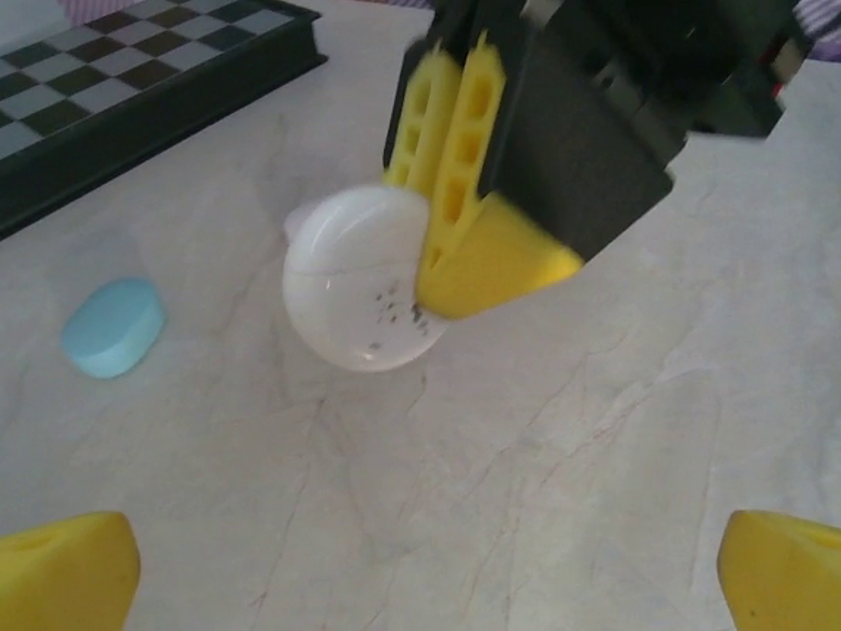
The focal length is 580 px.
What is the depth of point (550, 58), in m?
0.119
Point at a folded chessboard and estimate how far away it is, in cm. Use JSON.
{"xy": [109, 75], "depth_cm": 46.1}
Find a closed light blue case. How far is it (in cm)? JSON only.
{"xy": [115, 327], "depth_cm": 30.7}
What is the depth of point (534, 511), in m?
0.256
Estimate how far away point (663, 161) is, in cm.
15.0
